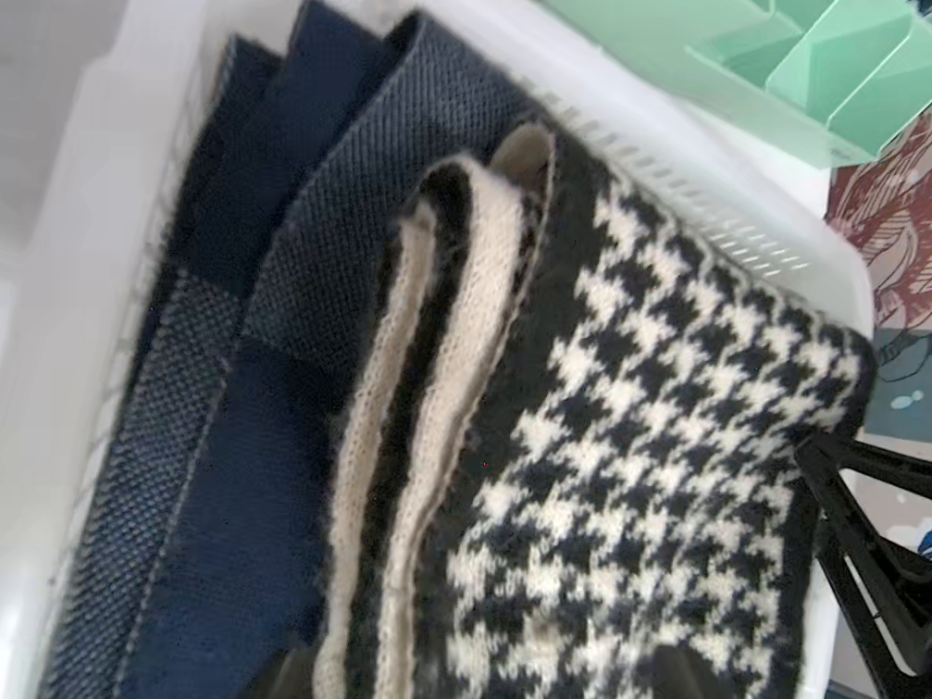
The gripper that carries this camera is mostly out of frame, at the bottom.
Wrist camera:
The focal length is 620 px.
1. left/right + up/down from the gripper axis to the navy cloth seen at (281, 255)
left 2.1 in and up 1.2 in
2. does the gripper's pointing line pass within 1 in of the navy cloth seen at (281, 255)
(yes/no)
no
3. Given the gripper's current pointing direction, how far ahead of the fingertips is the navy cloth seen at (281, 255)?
~3.4 in
